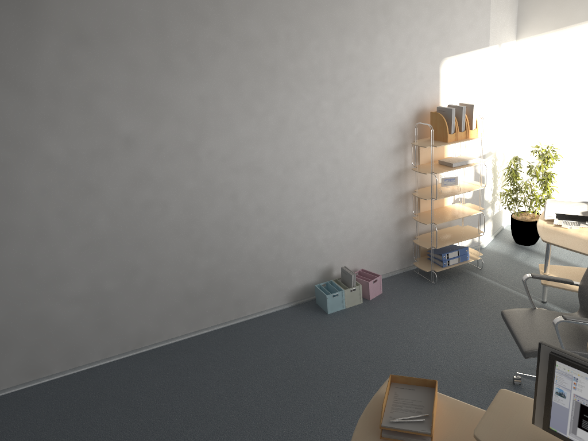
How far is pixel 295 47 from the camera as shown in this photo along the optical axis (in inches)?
165

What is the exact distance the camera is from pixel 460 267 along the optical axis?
5.31 m

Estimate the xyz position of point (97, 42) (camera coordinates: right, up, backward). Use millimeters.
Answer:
(-1392, 1262, -3615)

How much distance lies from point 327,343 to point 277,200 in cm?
131

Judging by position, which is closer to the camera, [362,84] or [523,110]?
[362,84]

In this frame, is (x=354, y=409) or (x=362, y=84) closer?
(x=354, y=409)

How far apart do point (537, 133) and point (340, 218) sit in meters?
2.63

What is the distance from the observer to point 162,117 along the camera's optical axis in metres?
3.94

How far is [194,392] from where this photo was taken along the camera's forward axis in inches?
151

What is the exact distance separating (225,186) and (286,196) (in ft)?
1.88

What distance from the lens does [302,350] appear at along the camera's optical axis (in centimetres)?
419

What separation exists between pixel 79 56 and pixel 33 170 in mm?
884

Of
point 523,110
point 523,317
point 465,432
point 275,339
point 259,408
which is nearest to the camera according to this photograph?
point 465,432

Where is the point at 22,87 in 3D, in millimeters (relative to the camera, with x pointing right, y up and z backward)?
(-1869, 916, -3507)

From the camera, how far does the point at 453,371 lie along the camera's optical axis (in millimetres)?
3770

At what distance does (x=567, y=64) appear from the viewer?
5304mm

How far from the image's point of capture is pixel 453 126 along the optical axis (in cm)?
464

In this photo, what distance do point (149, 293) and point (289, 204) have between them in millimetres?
1436

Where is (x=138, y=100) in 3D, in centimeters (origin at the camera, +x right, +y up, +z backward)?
(-117, 90, -383)

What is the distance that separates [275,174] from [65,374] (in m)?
2.41

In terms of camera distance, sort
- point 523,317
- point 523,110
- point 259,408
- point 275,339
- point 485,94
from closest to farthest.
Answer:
point 523,317 < point 259,408 < point 275,339 < point 485,94 < point 523,110

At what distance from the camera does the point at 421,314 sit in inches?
179

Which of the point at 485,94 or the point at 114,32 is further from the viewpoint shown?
the point at 485,94
